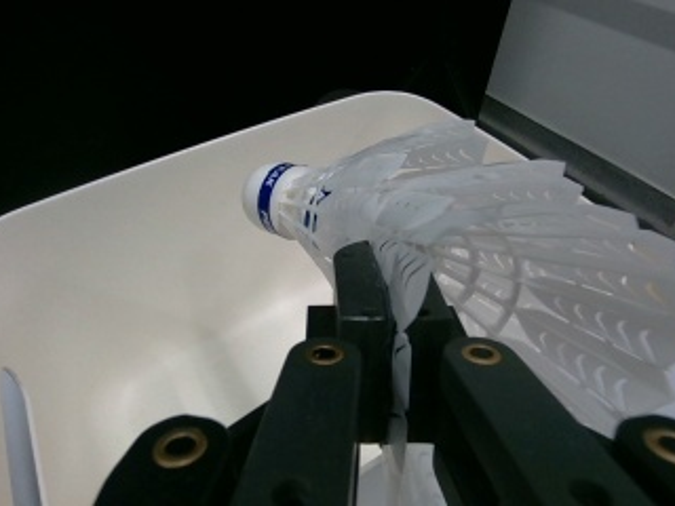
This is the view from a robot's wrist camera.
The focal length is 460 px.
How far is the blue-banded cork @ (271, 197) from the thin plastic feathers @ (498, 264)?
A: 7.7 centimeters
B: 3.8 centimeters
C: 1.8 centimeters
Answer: A
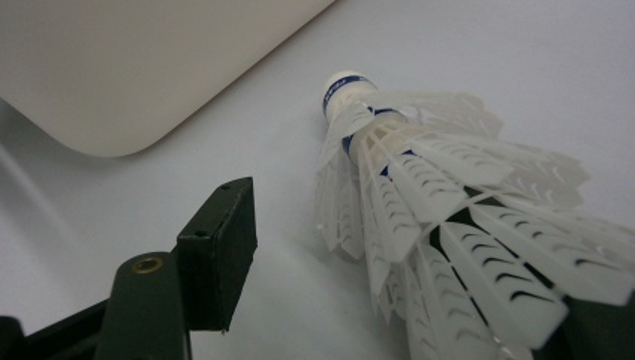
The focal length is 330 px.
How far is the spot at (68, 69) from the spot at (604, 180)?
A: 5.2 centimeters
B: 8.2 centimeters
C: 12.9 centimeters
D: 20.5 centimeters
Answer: D
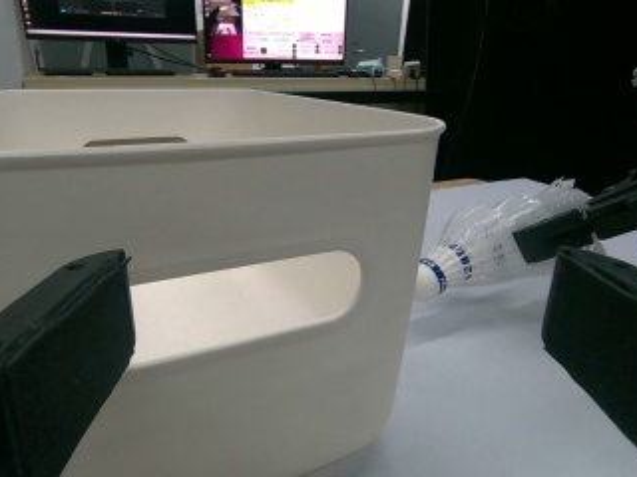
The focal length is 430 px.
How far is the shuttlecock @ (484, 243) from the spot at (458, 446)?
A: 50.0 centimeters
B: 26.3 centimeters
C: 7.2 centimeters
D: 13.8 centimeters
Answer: D
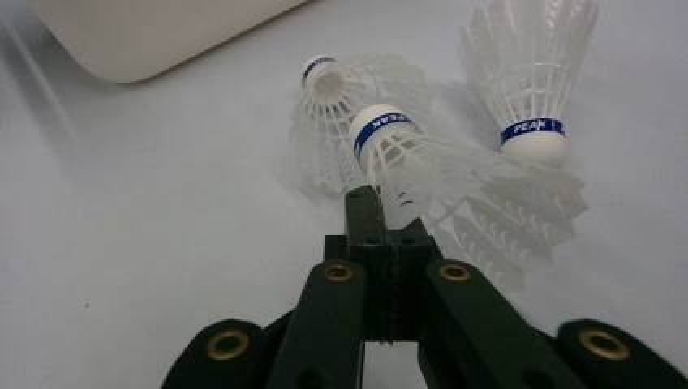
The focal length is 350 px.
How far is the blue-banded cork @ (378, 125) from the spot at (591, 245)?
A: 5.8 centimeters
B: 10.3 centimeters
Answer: B
